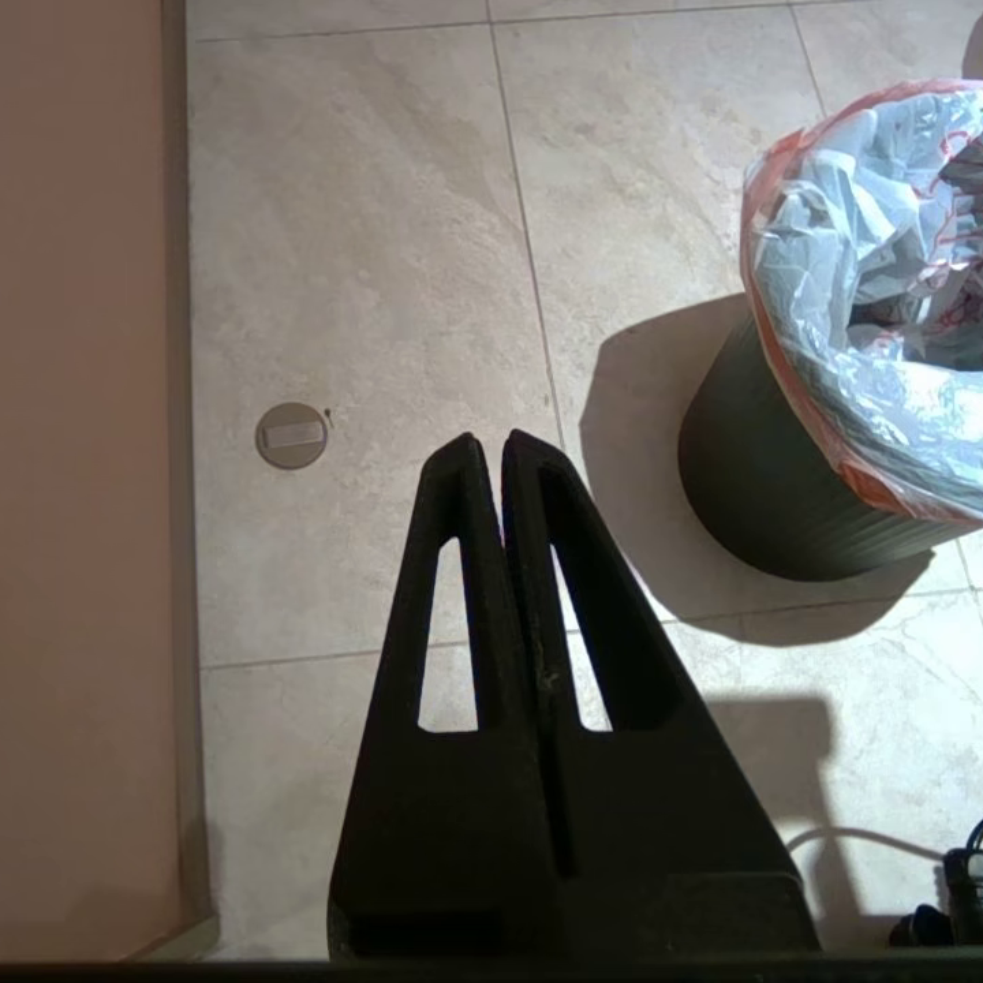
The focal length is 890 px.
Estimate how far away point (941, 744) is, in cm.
65.1
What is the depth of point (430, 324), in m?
0.78
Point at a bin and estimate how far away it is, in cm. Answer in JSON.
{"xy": [767, 479], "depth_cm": 57.4}
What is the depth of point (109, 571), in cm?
49.8
